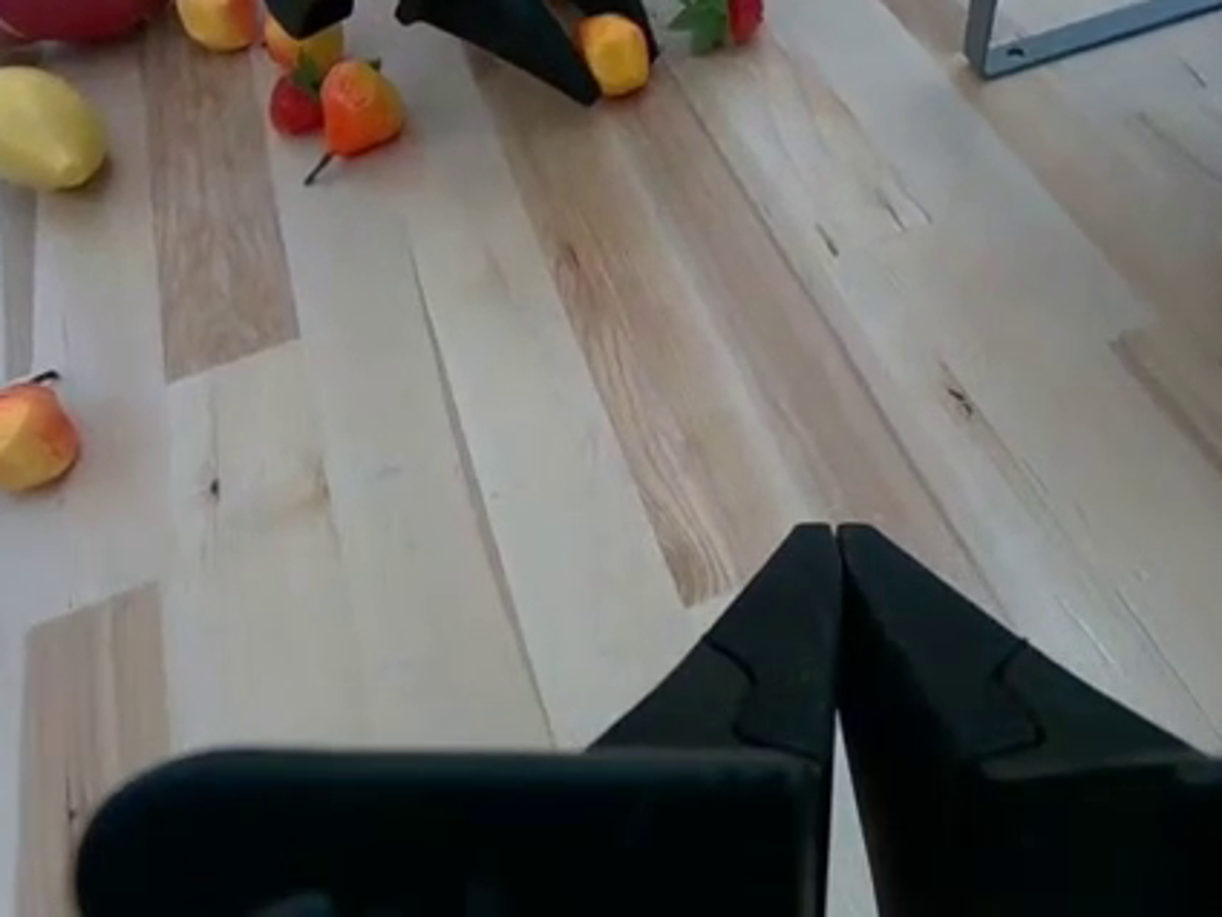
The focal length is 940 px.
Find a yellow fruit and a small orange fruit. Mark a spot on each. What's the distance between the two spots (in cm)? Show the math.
Yellow fruit: at (33, 128), depth: about 34.5 cm
Small orange fruit: at (615, 50), depth: about 36.7 cm
Difference across the image: about 21.8 cm
Depth difference = 36.7 - 34.5 = 2.2 cm
Total distance = sqrt(difference across the image^2 + depth difference^2) = sqrt(21.8^2 + 2.2^2) = 21.9 cm
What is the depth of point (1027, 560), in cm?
25.9
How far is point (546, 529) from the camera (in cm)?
27.3
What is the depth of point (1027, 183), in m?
0.339
